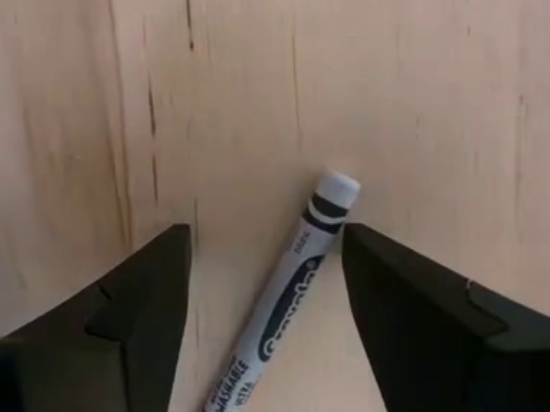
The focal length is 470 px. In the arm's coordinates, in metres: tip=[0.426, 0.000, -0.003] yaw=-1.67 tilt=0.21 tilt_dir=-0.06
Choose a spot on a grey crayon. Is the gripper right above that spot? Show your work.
Grey crayon: at (291, 298)
Going straight down, the gripper lands at: (274, 237)
Error right in the picture ≈ 0.003 m
Error up in the picture ≈ -0.014 m
Picture right, in the arm's axes = (cos(yaw), sin(yaw)) = (cos(-1.67), sin(-1.67)) = (-0.099, -0.995)
Picture up, in the arm's axes = (-sin(yaw), cos(yaw)) = (0.995, -0.099)
Move = error right × picture right + error up × picture up = 0.003 × (-0.099, -0.995) + (-0.014) × (0.995, -0.099) = (-0.014, -0.002) m
Goal = tip + move = (0.426, 0.000) + (-0.014, -0.002) = (0.412, -0.002) m
Distance to move = √((-0.014)² + (-0.002)²) = 0.014 m
Lined up (within 0.02 m)? 0.014 < 0.02, so yes
